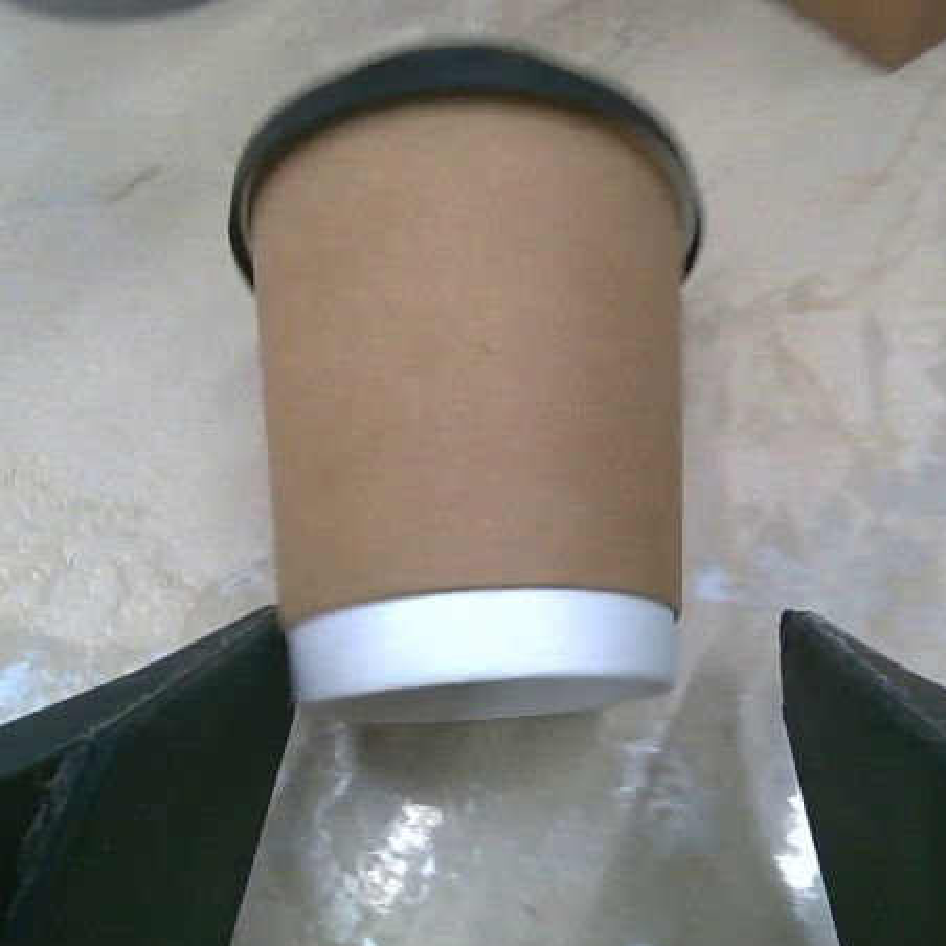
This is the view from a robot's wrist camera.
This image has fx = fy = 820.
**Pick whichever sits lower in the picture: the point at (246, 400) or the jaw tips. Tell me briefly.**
In the picture, the jaw tips appear lower than the point at (246, 400).

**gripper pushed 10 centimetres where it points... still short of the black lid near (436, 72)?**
No

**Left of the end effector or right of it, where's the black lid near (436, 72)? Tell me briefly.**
Hmm, left.

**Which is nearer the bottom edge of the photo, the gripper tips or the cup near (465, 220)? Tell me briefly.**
The gripper tips are nearer the bottom of the photo than the cup near (465, 220).

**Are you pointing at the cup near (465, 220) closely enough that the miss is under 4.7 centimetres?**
No

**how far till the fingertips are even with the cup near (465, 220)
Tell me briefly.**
The cup near (465, 220) is 3.0 centimetres ahead.

